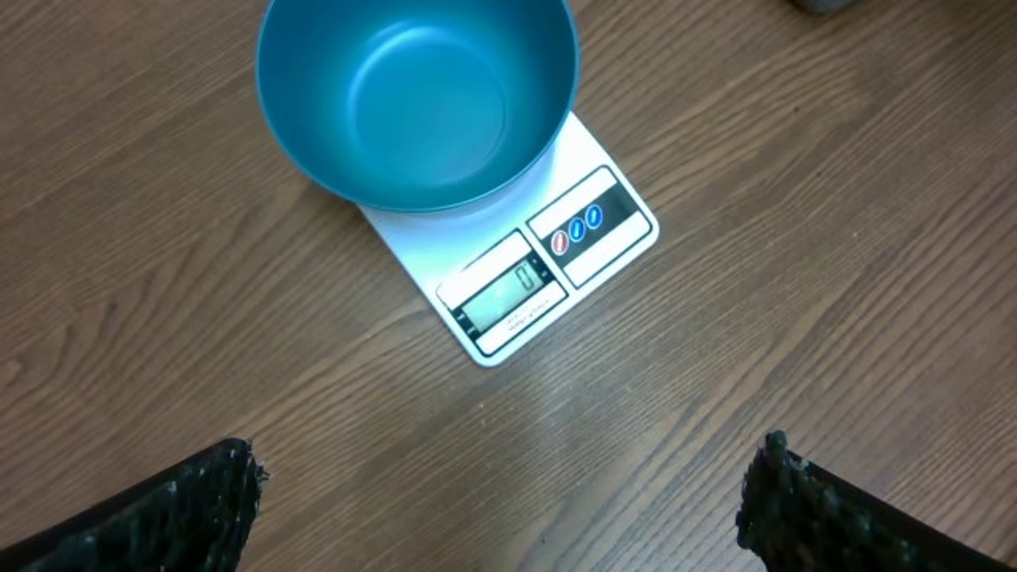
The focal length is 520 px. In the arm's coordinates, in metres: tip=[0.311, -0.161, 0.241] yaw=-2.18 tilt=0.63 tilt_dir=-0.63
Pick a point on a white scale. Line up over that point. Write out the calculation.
White scale: at (506, 256)
Going straight down, the gripper lands at: (502, 405)
Error right in the image ~ 0.002 m
Error up in the image ~ 0.095 m
Image right, in the arm's axes = (cos(yaw), sin(yaw)) = (cos(-2.18), sin(-2.18)) = (-0.572, -0.820)
Image up, in the arm's axes = (-sin(yaw), cos(yaw)) = (0.820, -0.572)
Move = error right * image right + error up * image up = 0.002 * (-0.572, -0.820) + 0.095 * (0.820, -0.572) = (0.077, -0.056) m
Target = tip + move = (0.311, -0.161) + (0.077, -0.056) = (0.388, -0.217) m
Distance to move = sqrt(0.077**2 + (-0.056)**2) = 0.095 m
Lined up to begin with (within 0.02 m)? 0.095 >= 0.02, so no
